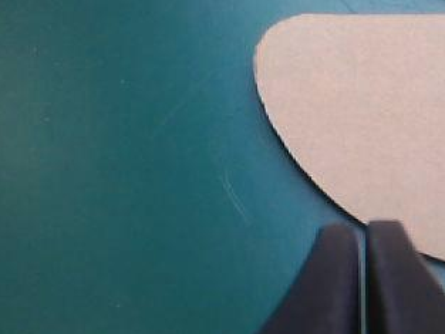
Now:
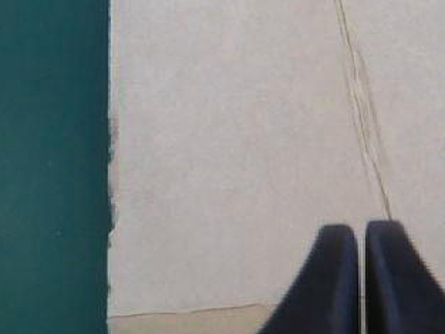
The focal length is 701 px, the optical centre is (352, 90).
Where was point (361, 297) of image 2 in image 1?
on the gripper
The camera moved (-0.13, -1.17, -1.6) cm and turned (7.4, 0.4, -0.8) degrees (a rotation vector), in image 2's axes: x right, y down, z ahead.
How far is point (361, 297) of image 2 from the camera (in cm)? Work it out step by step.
Same point in image 1: it moves with the camera, so can't triangulate
Estimated depth ≈ 10.2 cm
